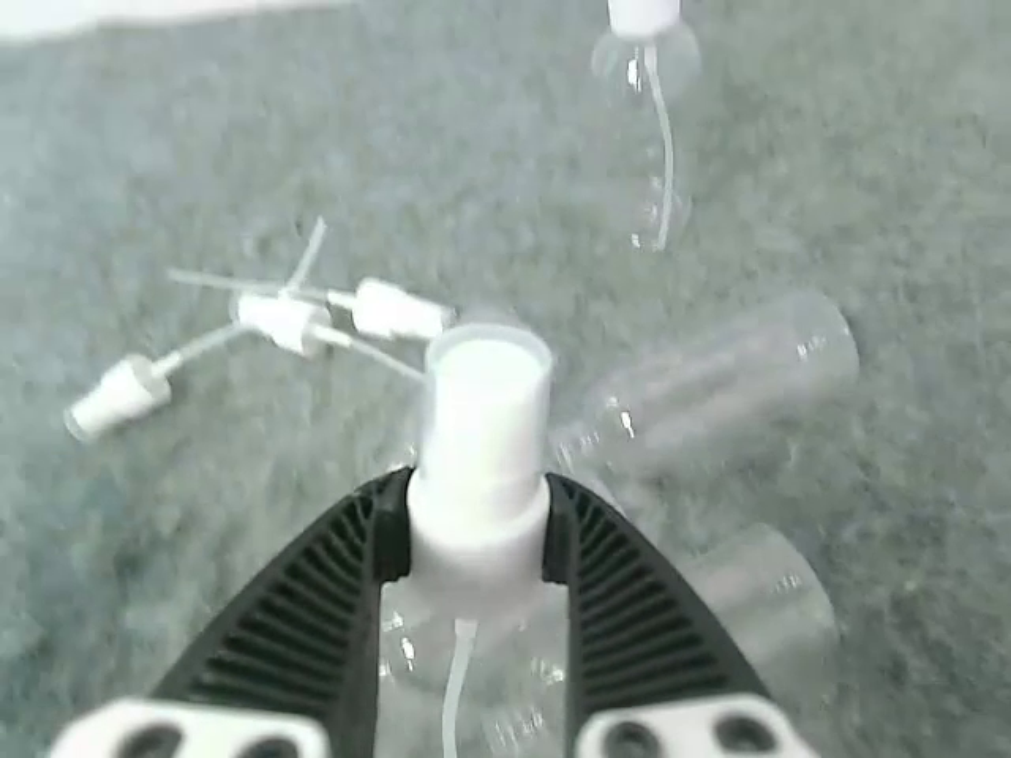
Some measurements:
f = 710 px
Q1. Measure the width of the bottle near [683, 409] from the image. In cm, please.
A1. 4.9 cm

